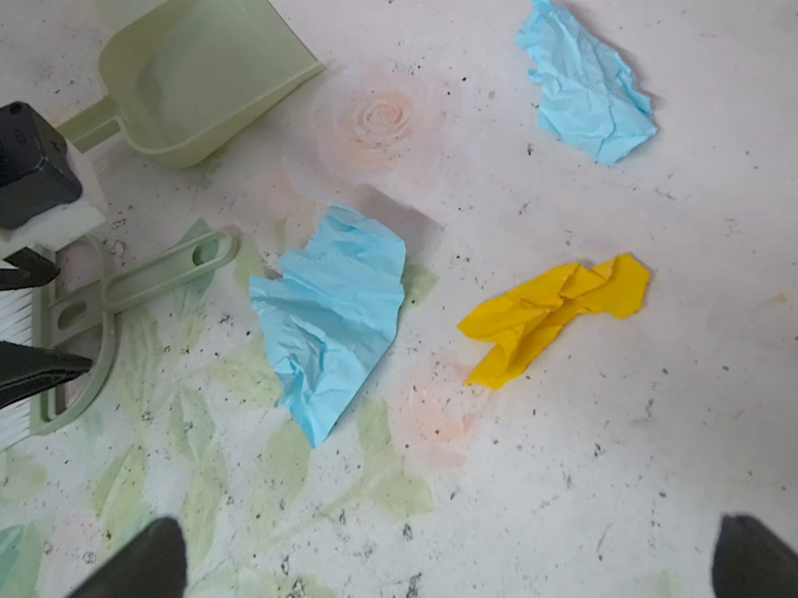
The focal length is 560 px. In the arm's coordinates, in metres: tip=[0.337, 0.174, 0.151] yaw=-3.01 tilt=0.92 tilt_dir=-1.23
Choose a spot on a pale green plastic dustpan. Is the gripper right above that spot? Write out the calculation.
Pale green plastic dustpan: at (210, 59)
Spot straight below the gripper: (540, 523)
Error right in the image ≈ -0.197 m
Error up in the image ≈ 0.255 m
Image right, in the arm's axes = (cos(yaw), sin(yaw)) = (cos(-3.01), sin(-3.01)) = (-0.991, -0.131)
Image up, in the arm's axes = (-sin(yaw), cos(yaw)) = (0.131, -0.991)
Move = error right × image right + error up × image up = -0.197 × (-0.991, -0.131) + 0.255 × (0.131, -0.991) = (0.229, -0.227) m
Target = tip + move = (0.337, 0.174) + (0.229, -0.227) = (0.566, -0.053) m
Distance to move = √(0.229² + (-0.227)²) = 0.322 m
Lined up (within 0.02 m)? 0.322 ≥ 0.02, so no
